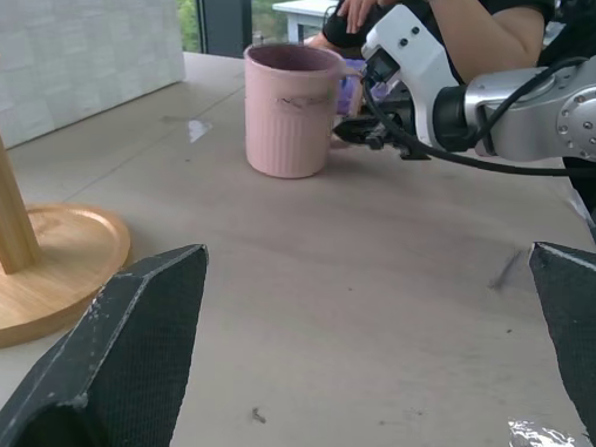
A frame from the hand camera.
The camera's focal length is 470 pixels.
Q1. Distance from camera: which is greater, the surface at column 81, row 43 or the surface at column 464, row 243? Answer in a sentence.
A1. Between the surface at column 81, row 43 and the surface at column 464, row 243, the more distant from the lens is the surface at column 81, row 43.

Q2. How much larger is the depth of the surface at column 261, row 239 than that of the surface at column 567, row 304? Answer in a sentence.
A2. How much farther the surface at column 261, row 239 is than the surface at column 567, row 304 from the camera: 262 mm.

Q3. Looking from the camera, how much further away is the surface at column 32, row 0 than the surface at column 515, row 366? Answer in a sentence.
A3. With the surface at column 515, row 366 set to zero depth, the surface at column 32, row 0 sits at 197 mm.

